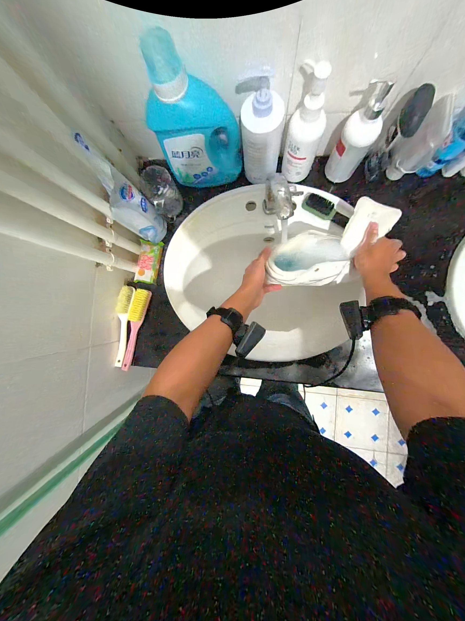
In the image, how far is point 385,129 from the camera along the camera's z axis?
16.53 inches

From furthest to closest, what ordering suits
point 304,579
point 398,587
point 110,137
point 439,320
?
point 439,320
point 110,137
point 304,579
point 398,587

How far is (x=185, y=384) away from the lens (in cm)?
30.2

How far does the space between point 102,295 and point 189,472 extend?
1.368 feet

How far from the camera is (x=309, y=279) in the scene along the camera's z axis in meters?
0.435

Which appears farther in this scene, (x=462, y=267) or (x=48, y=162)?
(x=462, y=267)

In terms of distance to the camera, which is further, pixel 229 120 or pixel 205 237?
pixel 205 237

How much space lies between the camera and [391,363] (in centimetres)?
31.2

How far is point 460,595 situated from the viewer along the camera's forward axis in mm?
200

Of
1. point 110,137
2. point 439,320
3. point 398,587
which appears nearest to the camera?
point 398,587

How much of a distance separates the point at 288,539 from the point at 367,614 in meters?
0.093

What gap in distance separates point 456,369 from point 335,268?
9.79 inches

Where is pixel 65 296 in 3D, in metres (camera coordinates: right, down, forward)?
(-0.310, -0.025, 0.375)

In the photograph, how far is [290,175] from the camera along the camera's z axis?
0.490m

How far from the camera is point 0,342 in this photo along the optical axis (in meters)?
0.253

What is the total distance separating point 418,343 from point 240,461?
0.331 metres

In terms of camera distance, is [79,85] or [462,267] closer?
[79,85]

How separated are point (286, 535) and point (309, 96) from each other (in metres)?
0.698

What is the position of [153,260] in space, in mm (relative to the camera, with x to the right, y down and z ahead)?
(-210, -134, 537)

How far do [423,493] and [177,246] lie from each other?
2.029 ft

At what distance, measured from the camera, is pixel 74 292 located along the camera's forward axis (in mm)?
398

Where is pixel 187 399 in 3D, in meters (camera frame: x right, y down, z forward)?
(-0.067, 0.132, 0.304)

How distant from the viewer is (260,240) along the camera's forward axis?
57.0 centimetres
